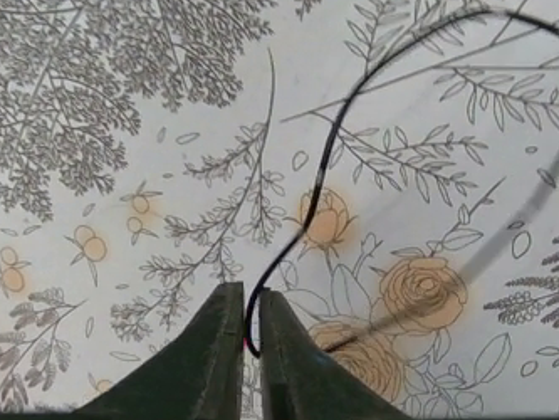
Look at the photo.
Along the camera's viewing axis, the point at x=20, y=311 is 27 centimetres out.
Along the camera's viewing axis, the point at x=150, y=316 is 25 centimetres out.
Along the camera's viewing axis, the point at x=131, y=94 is 22 centimetres out.
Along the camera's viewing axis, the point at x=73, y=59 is 22 centimetres out.
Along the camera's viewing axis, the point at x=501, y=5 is 17 centimetres out.
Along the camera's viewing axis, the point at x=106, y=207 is 24 centimetres out.
